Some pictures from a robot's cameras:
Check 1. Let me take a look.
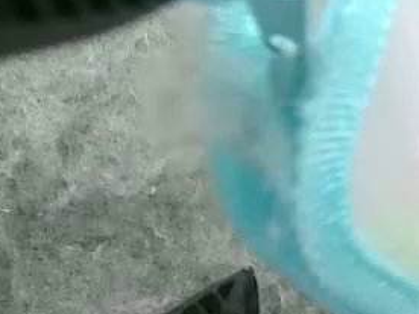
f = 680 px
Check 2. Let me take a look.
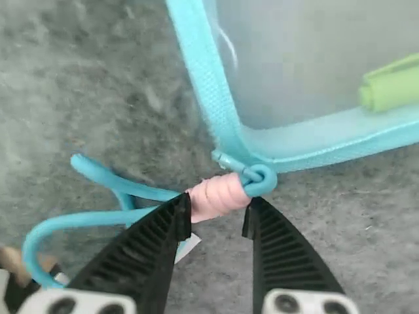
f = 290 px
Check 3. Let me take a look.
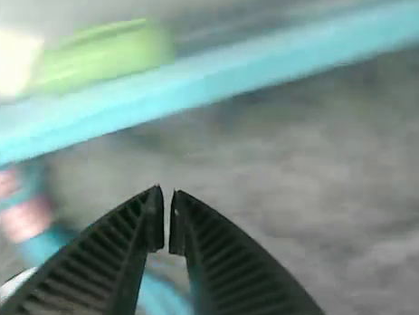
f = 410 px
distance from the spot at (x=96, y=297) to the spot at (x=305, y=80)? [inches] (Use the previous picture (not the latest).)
4.1 inches.
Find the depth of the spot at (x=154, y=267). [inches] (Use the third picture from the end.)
8.4 inches.
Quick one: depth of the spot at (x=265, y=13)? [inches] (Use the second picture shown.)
4.4 inches.
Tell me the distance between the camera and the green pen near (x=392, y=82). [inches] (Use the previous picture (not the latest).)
4.6 inches.
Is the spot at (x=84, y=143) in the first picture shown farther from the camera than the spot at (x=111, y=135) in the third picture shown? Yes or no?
Yes.
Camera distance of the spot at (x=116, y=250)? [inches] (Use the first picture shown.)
8.4 inches.
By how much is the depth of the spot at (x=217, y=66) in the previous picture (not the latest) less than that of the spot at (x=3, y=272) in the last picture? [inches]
2.9 inches.
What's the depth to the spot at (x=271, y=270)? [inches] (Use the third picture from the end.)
8.8 inches.
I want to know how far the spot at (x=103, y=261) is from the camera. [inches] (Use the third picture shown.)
3.9 inches.
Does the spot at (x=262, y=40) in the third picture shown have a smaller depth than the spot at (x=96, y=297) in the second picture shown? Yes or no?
No.
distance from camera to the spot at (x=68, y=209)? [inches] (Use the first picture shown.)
8.4 inches.
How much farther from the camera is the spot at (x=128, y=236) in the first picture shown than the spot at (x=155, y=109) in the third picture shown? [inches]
2.6 inches.
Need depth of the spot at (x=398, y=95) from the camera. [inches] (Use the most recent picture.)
5.8 inches.
